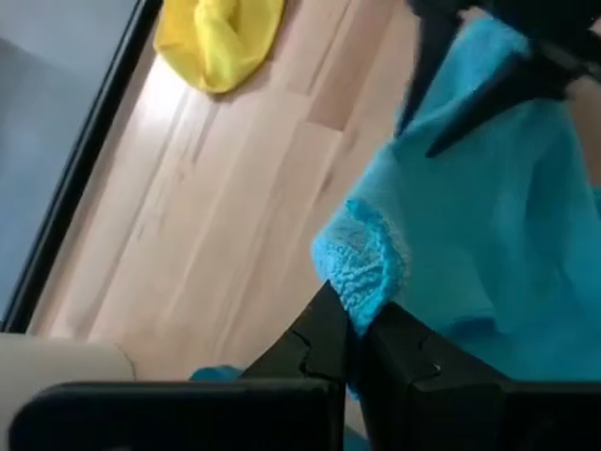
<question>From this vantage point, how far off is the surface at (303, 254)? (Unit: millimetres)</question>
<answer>Roughly 319 millimetres.</answer>
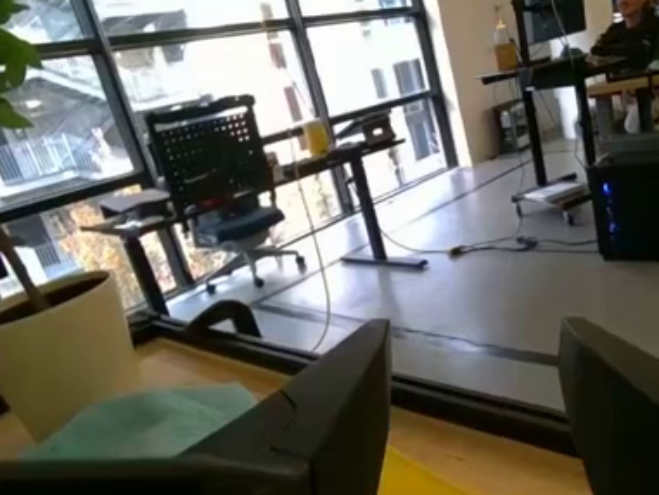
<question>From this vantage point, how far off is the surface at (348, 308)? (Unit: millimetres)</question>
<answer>Roughly 3011 millimetres.</answer>
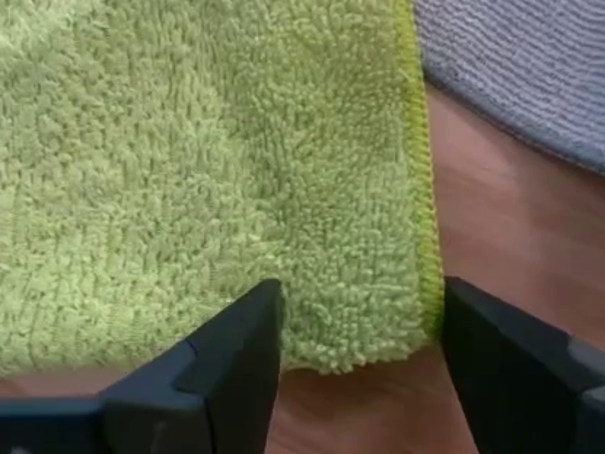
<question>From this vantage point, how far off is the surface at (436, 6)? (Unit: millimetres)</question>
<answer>Roughly 110 millimetres.</answer>
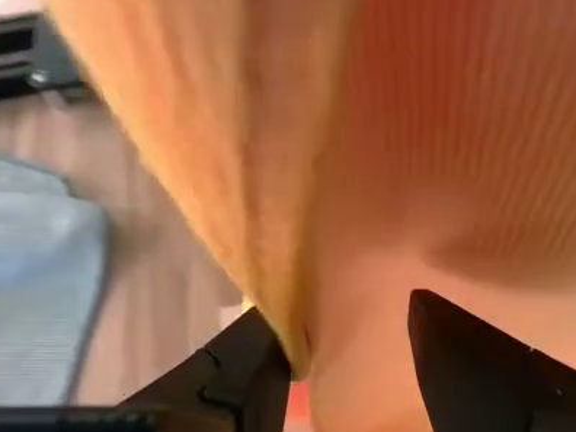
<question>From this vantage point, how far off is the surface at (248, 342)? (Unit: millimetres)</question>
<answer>Roughly 77 millimetres.</answer>
